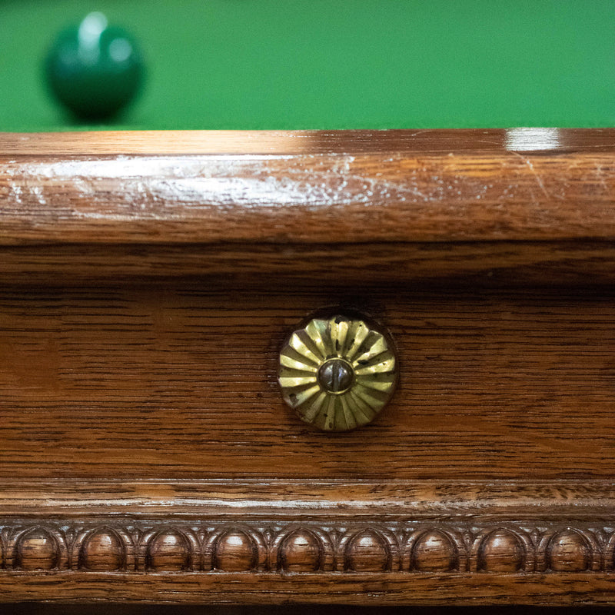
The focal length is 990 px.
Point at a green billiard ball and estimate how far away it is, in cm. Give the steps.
Pixel: (94, 68)
Opposite edges: (91, 13), (97, 120)
Apparent span = √((97 − 91)² + (120 − 13)²) = 107 px
True span ≈ 5.4 cm
Distance from the camera = focal length × true span / apparent span = 990 × 5.4 / 107 = 50.0 cm
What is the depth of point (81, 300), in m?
0.260
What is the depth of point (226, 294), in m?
0.260
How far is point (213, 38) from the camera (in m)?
0.586
